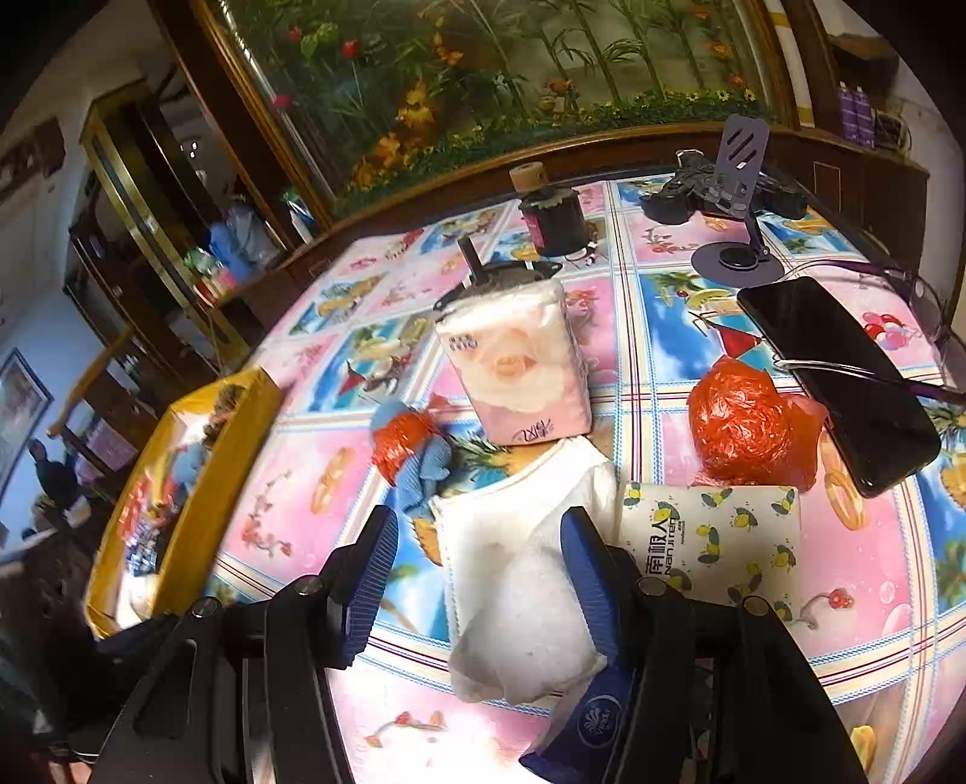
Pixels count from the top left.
If the left half of the photo were blacked out, could you still see the part of the orange plastic bag @ x=753, y=433? Answer in JSON.
=> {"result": "yes"}
Taking min over x of the image's centre point and the orange plastic bag @ x=753, y=433, which would be picked, the centre or the object? Answer in JSON.
=> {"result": "the centre"}
